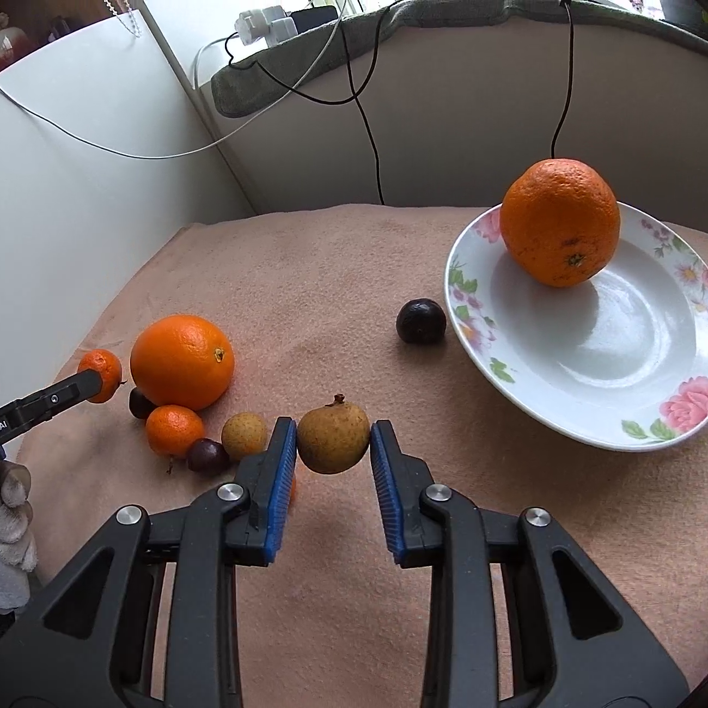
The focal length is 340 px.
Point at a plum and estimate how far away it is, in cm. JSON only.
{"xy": [421, 322], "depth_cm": 17.4}
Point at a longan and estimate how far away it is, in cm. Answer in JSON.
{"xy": [333, 434], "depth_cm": 11.4}
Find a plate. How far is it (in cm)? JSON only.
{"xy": [600, 392], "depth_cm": 11.8}
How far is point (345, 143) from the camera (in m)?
0.383
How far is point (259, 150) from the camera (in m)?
0.452
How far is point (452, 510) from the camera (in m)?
0.071
